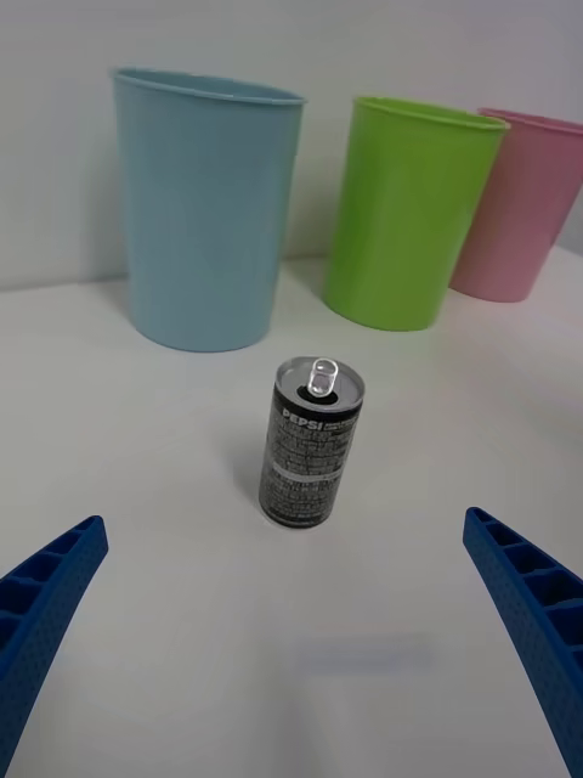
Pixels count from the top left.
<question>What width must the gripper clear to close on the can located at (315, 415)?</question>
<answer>4.9 cm.</answer>
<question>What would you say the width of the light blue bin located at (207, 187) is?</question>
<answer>14.1 cm.</answer>
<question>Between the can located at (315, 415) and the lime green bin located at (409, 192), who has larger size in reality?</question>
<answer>The lime green bin.</answer>
